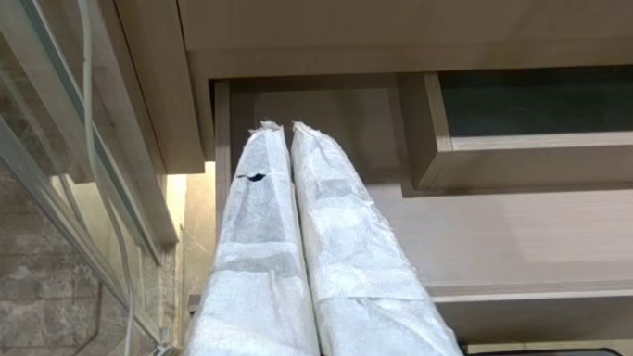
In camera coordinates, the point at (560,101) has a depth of 0.939 m.
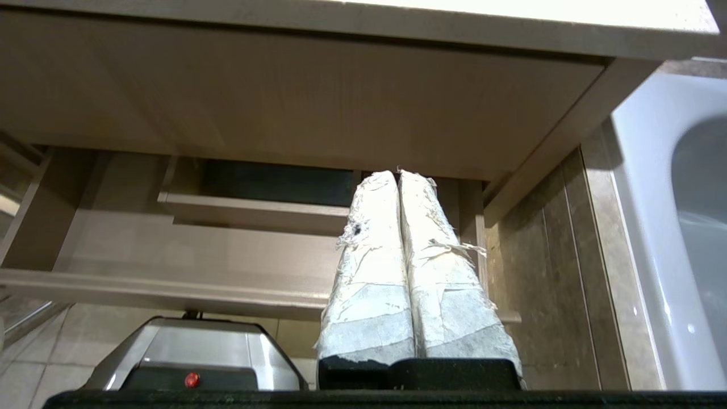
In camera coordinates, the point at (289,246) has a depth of 0.827 m.
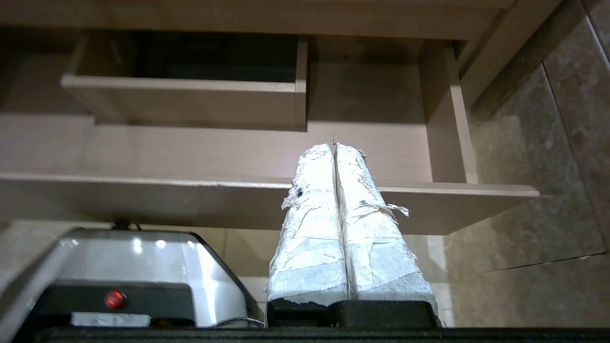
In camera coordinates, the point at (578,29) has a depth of 0.404 m.
